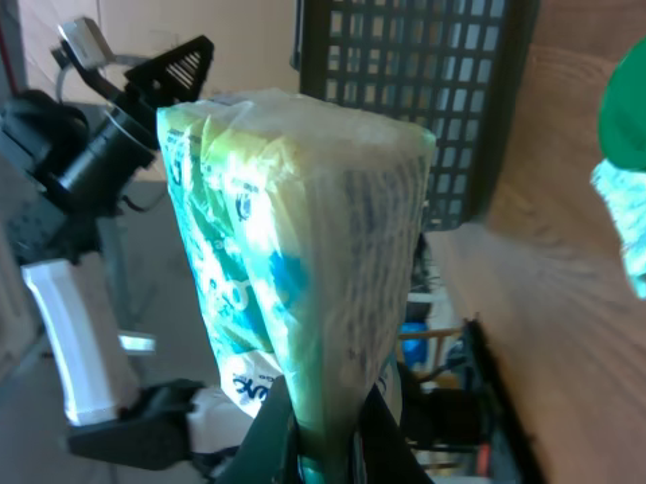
### Distance between the spot at pixel <10, 426> and the spot at pixel <615, 455> please
Options: 78 inches | 143 inches
143 inches

### From this vantage point, how far off is the spot at pixel <560, 409>?
Options: 29 inches | 16 inches
16 inches

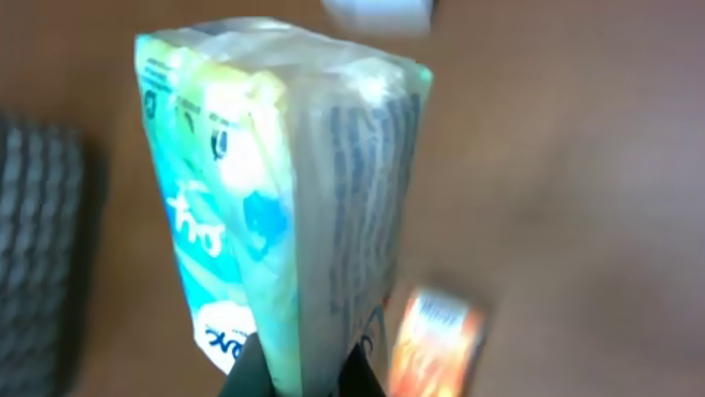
### Distance between the spot at pixel <685, 118> and the spot at pixel <554, 319> please
Options: 2 inches | 6 inches | 3 inches | 11 inches
6 inches

### From this vantage point, how far off is the spot at pixel <75, 52>?
Options: 12 inches | 25 inches | 52 inches
25 inches

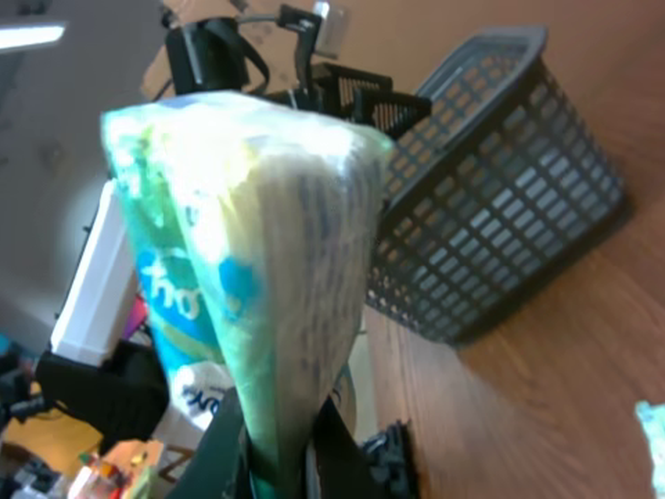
### Distance between the spot at pixel <567, 50> and the spot at pixel <506, 183> please
Options: 38 inches | 20 inches | 74 inches
20 inches

### From this vantage point, how far off is the spot at pixel <506, 183>?
Options: 23 inches | 32 inches
23 inches

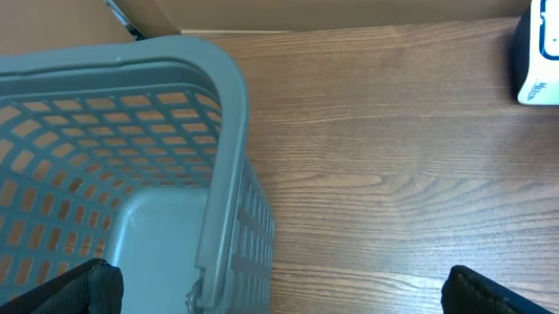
### Distance between the spot at pixel <469, 82> and the spot at pixel <525, 263> please
Options: 14 inches | 7 inches | 10 inches | 5 inches
10 inches

### From this vantage point, how far off is the spot at pixel <197, 72>?
Options: 9 inches | 15 inches
9 inches

